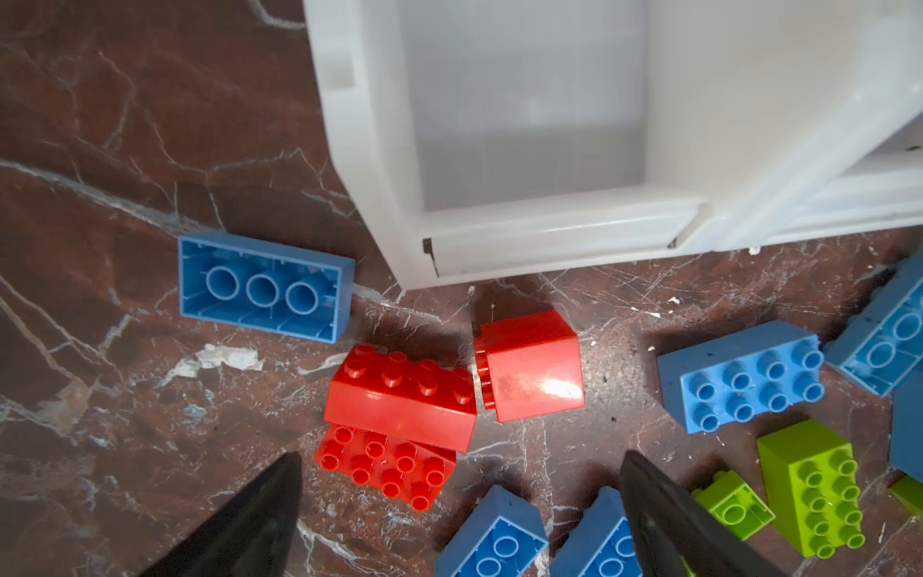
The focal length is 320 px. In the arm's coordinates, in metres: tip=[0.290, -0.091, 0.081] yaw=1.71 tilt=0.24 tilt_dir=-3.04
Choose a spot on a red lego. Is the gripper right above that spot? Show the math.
Red lego: pixel (527, 351)
Spot straight below the gripper: (454, 371)
Gap right in the image ≈ 0.030 m
Gap up in the image ≈ 0.017 m
Image right, in the arm's axes = (cos(yaw), sin(yaw)) = (cos(1.71), sin(1.71)) = (-0.139, 0.990)
Image up, in the arm's axes = (-sin(yaw), cos(yaw)) = (-0.990, -0.139)
Move = gap right · image right + gap up · image up = 0.030 · (-0.139, 0.990) + 0.017 · (-0.990, -0.139) = (-0.021, 0.027) m
Goal = tip + move = (0.290, -0.091) + (-0.021, 0.027) = (0.269, -0.064) m
Distance to move = √((-0.021)² + 0.027²) = 0.034 m
Lined up (within 0.02 m)? 0.034 ≥ 0.02, so no
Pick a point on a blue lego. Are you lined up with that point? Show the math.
Blue lego: pixel (748, 373)
Spot straight below the gripper: (454, 371)
Gap right in the image ≈ 0.133 m
Gap up in the image ≈ 0.003 m
Image right, in the arm's axes = (cos(yaw), sin(yaw)) = (cos(1.71), sin(1.71)) = (-0.139, 0.990)
Image up, in the arm's axes = (-sin(yaw), cos(yaw)) = (-0.990, -0.139)
Move = gap right · image right + gap up · image up = 0.133 · (-0.139, 0.990) + 0.003 · (-0.990, -0.139) = (-0.021, 0.131) m
Goal = tip + move = (0.290, -0.091) + (-0.021, 0.131) = (0.269, 0.040) m
Distance to move = √((-0.021)² + 0.131²) = 0.133 m
Lined up (within 0.02 m)? 0.133 ≥ 0.02, so no
